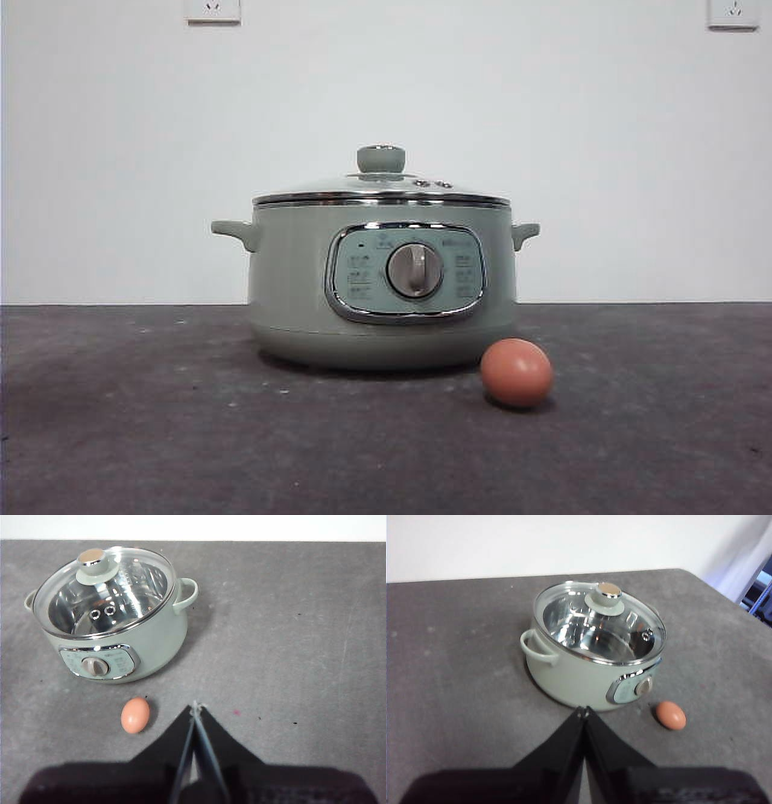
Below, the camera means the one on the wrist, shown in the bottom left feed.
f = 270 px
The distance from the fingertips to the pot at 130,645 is 29 centimetres.
